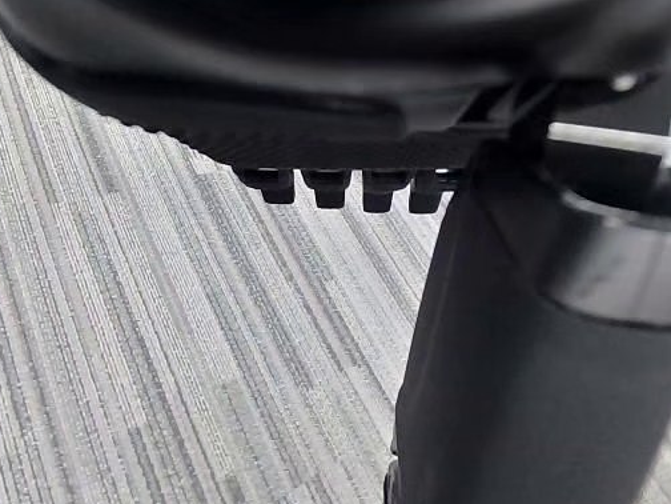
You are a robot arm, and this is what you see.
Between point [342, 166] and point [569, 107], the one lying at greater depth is point [342, 166].
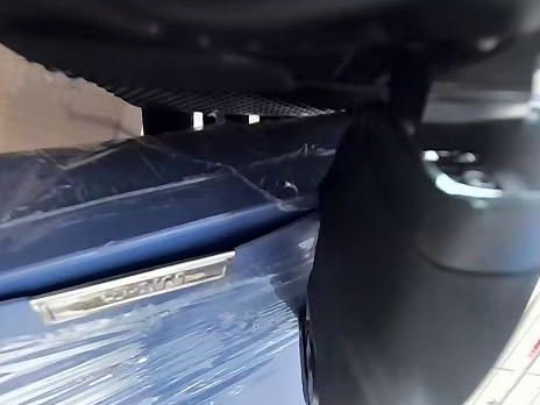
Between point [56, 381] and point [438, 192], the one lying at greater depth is point [56, 381].
